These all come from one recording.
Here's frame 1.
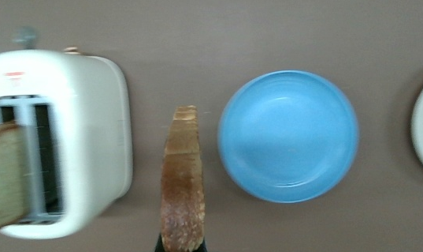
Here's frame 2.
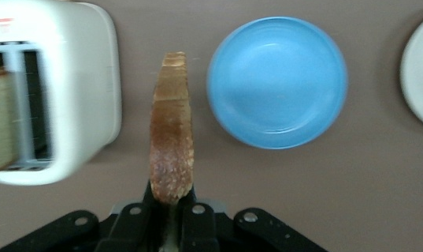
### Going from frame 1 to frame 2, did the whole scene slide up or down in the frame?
up

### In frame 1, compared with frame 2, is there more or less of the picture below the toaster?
less

